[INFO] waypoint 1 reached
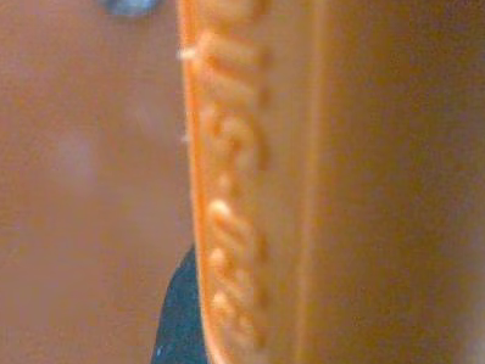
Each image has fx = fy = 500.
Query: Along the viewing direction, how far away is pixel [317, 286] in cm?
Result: about 5.6 centimeters
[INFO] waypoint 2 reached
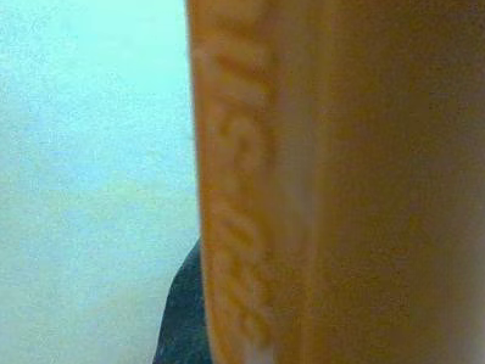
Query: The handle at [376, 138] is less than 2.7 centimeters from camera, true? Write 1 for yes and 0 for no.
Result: 0
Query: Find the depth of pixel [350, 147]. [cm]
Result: about 4.7 centimeters
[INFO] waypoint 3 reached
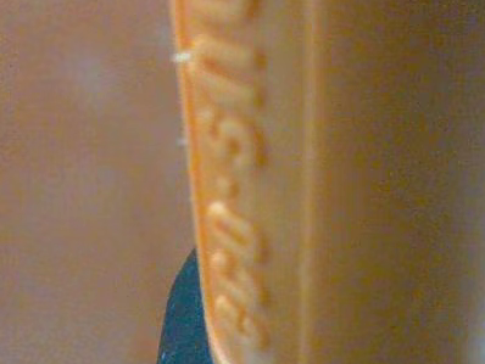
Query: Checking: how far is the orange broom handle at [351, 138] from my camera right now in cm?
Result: about 4.8 centimeters
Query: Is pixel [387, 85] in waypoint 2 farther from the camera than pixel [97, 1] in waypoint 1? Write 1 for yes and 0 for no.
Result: 0
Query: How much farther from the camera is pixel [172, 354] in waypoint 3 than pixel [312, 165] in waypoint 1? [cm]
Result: 2.3 centimeters
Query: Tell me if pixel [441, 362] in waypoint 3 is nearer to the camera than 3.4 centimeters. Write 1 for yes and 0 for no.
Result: 0
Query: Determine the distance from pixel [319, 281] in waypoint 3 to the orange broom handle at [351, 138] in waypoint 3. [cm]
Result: about 1.8 centimeters
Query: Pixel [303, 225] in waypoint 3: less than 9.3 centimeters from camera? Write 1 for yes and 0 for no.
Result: 1
